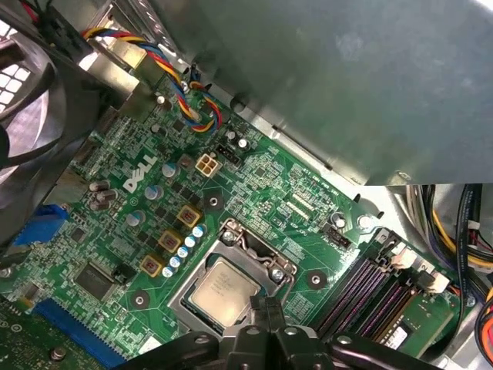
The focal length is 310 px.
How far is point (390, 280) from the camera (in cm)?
17.3
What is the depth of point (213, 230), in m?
0.182
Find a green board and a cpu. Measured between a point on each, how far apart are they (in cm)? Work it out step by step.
Green board: at (254, 181), depth ≈ 18.1 cm
Cpu: at (224, 287), depth ≈ 17.6 cm
Gap in the image plane ≈ 6.4 cm
Depth gap = 18.1 − 17.6 = 0.5 cm
Distance = √(gap in the image plane² + depth gap²) = √(6.4² + 0.5²) = 6.4 cm
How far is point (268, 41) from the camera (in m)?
0.087
